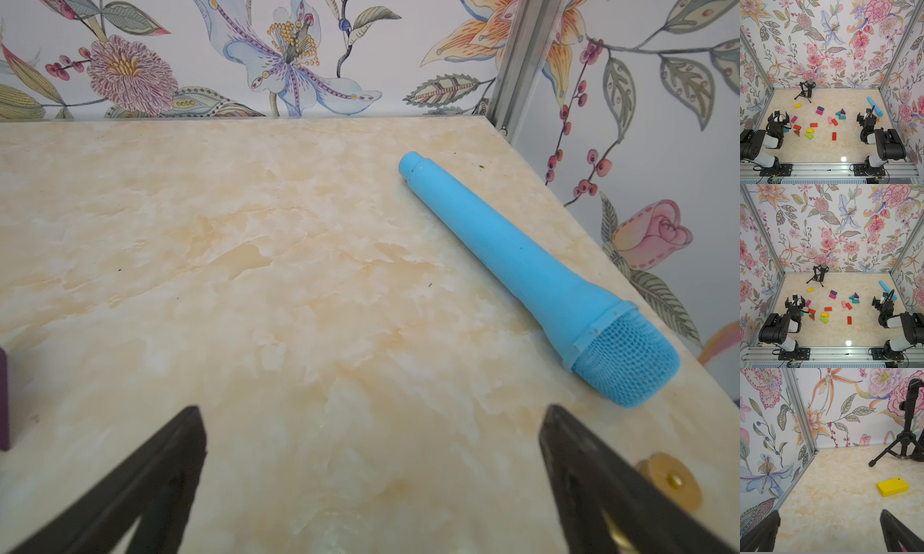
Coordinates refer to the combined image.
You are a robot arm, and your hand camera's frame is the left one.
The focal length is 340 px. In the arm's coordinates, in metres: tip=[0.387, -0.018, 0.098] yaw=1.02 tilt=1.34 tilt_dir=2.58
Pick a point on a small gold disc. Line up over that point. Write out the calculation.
Small gold disc: pixel (670, 480)
Going straight down, the gripper lands at: (359, 523)
Offset right in the picture ≈ 0.147 m
Offset up in the picture ≈ 0.016 m
Picture right, in the arm's axes = (cos(yaw), sin(yaw)) = (cos(1.02), sin(1.02)) = (0.523, 0.852)
Picture up, in the arm's axes = (-sin(yaw), cos(yaw)) = (-0.852, 0.523)
Move = offset right * picture right + offset up * picture up = 0.147 * (0.523, 0.852) + 0.016 * (-0.852, 0.523) = (0.063, 0.134) m
Goal = tip + move = (0.387, -0.018) + (0.063, 0.134) = (0.450, 0.116) m
Distance to move = sqrt(0.063^2 + 0.134^2) = 0.148 m
Lined up before the move (within 0.02 m)? 0.148 >= 0.02, so no
